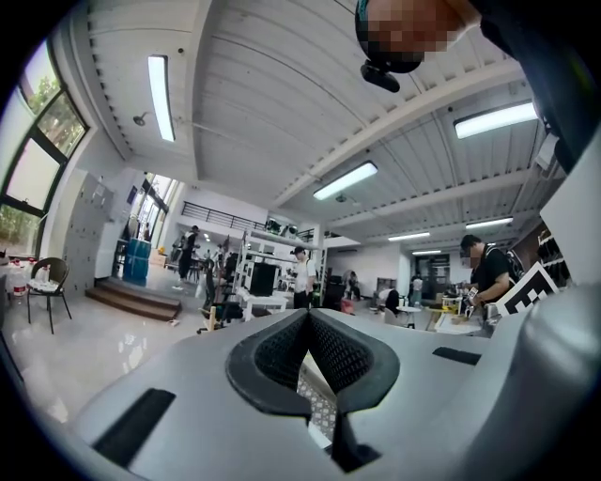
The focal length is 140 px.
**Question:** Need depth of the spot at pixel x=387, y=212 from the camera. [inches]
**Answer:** 111.0 inches.

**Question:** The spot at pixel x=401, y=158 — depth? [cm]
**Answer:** 157.0 centimeters.

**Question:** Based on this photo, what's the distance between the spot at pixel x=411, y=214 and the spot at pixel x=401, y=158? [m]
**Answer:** 1.979 meters.

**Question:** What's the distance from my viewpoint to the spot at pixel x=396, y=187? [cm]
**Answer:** 219.0 centimeters.

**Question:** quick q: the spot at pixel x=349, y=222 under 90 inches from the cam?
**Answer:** No.

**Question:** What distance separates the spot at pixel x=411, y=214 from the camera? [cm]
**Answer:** 295.8 centimeters.

